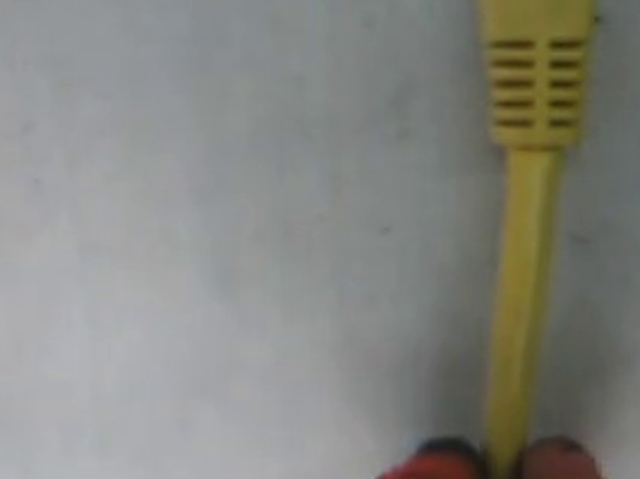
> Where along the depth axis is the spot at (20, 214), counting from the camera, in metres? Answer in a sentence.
The spot at (20, 214) sits about 0.135 meters away.
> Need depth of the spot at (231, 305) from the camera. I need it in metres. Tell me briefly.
Roughly 0.132 meters from the viewpoint.
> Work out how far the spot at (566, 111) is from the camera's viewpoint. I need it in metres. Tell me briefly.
Depth: 0.116 meters.
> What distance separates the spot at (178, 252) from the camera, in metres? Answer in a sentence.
I'd say 0.132 meters.
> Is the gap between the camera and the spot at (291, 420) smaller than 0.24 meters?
Yes
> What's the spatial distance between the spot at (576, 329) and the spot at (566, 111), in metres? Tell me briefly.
Roughly 0.025 meters in a straight line.
